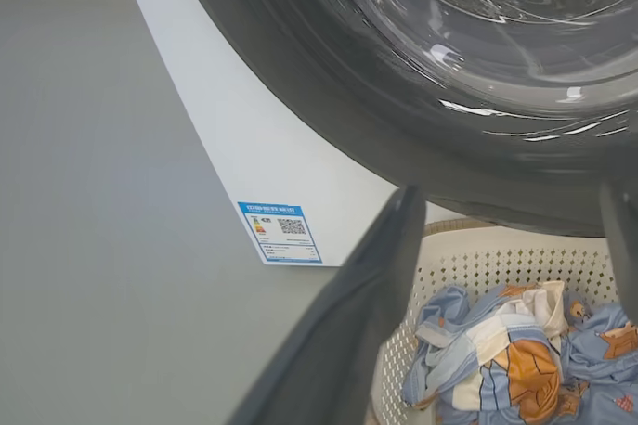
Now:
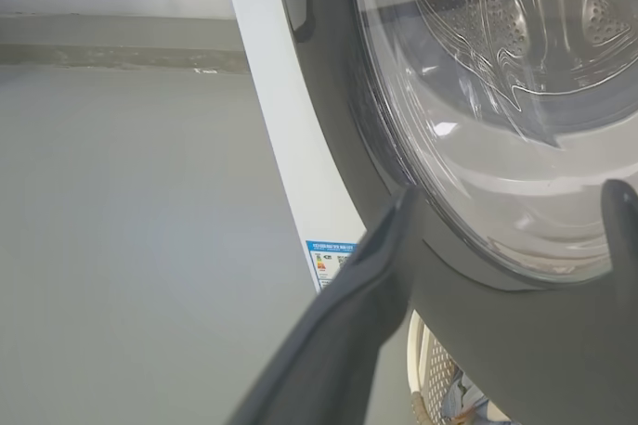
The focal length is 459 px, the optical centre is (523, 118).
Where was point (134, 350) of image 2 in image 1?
[54, 322]
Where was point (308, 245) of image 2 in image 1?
[241, 207]
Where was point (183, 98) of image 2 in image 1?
[119, 29]
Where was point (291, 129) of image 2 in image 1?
[198, 71]
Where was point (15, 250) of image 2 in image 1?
out of view
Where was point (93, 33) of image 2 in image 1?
out of view
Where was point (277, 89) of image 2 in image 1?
[171, 20]
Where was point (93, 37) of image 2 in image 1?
out of view
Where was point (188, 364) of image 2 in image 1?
[115, 338]
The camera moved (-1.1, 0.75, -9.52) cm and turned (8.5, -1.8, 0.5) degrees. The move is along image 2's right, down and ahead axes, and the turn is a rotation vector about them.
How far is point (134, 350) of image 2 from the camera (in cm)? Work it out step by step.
In image 1: (54, 322)
Lens distortion: too large to triangulate
Depth by eye ≈ 53.0 cm
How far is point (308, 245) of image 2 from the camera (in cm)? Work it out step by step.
In image 1: (241, 207)
Lens distortion: small
Corrected for the turn = (241, 207) rotated by (-8.5, 1.8, -0.5) degrees = (251, 280)
Shift in x = 251 − 308 = -57 px
Pixels from centre = 251 − 523 = -272 px
Depth = (focal length × move right − pixels from centre × move ahead) / shift = (459 × (-1.1) − (-272) × (-9.52)) / (-57) = (-504.9 − 2589.44) / (-57) = -3094.34 / (-57) = 54.3 cm
